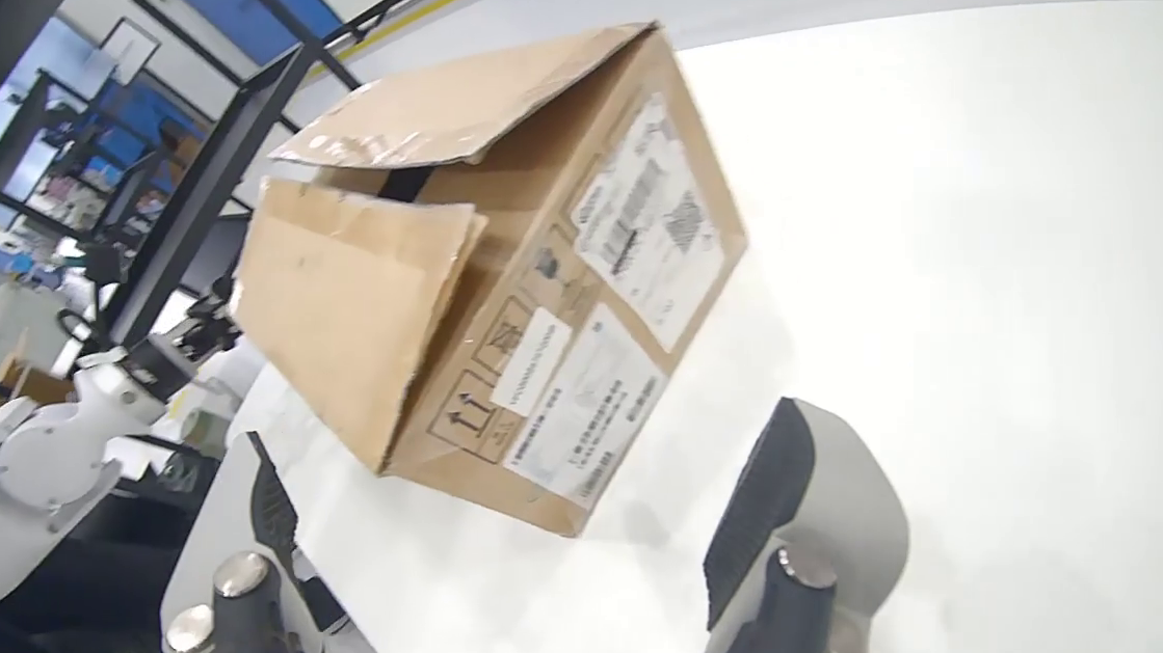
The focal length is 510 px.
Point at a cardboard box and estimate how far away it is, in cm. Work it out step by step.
Pixel: (490, 338)
Edge pixels: (360, 459), (610, 29)
Size in the image = sqrt((610 - 360)^2 + (459 - 29)^2) = 497 px
Real size: about 22.8 cm
Depth = focal length * real size / size in the image = 510 * 22.8 / 497 = 23.4 cm
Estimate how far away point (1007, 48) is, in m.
0.288
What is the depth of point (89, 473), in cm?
41.6
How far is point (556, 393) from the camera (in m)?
0.264
